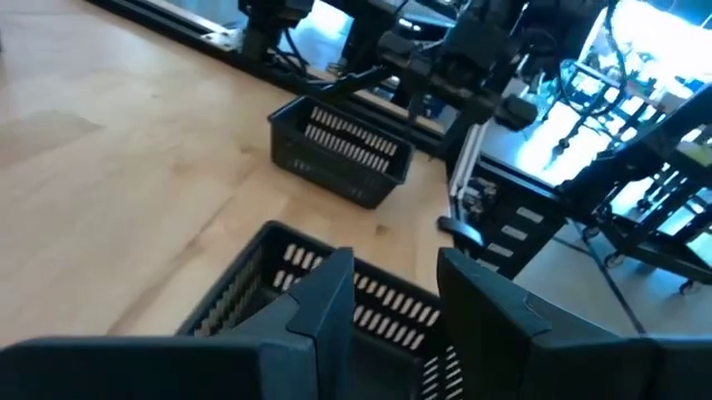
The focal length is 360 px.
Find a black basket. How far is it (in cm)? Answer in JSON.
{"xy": [349, 142], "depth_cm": 47.8}
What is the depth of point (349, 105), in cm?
60.4
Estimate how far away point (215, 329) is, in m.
0.21
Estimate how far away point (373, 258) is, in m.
0.34
